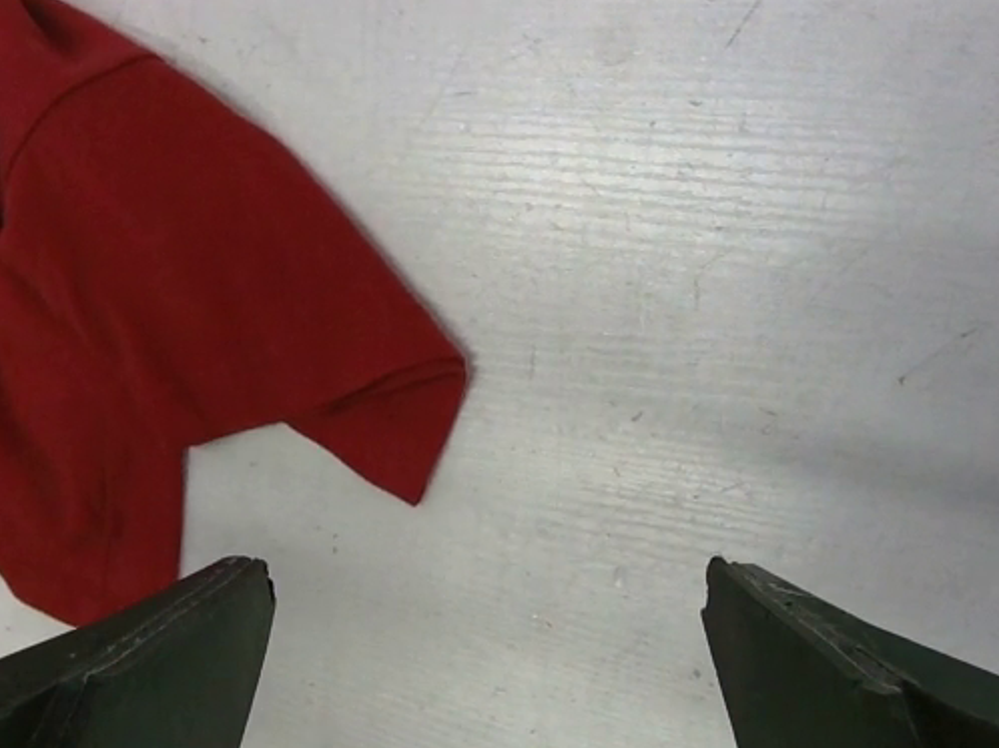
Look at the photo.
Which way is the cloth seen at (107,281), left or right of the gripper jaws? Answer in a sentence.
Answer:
With respect to the fingers, the cloth seen at (107,281) is located on the left.
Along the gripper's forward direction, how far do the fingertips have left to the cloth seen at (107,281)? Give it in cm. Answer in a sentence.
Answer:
Looking down the gripper's axis, the fingertips are behind the cloth seen at (107,281) by 14.6 cm.
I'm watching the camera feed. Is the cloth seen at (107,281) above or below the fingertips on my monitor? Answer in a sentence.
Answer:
In the camera image, the cloth seen at (107,281) is above the fingertips.
